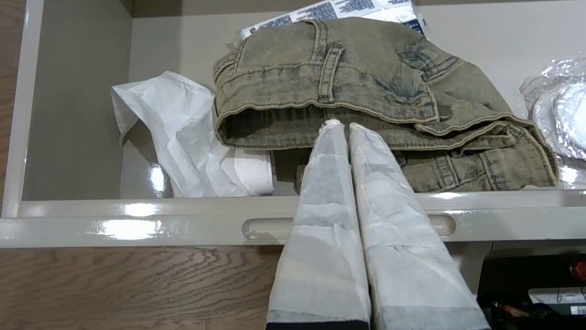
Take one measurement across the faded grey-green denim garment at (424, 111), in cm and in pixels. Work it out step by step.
Actual size ≈ 27.9 cm
Endpoints: (217, 61), (542, 140)
Size in the image = √((542 − 217)² + (140 − 61)²) = 334 px
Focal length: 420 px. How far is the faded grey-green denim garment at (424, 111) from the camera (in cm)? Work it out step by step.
Depth = focal length × actual size ÷ size in the image = 420 × 27.9 ÷ 334 = 35.1 cm
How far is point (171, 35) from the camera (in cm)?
51.2
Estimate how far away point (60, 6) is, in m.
0.377
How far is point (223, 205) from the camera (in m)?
0.272
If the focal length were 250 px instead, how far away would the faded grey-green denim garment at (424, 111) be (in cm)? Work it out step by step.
Depth = focal length × actual size ÷ size in the image = 250 × 27.9 ÷ 334 = 20.9 cm
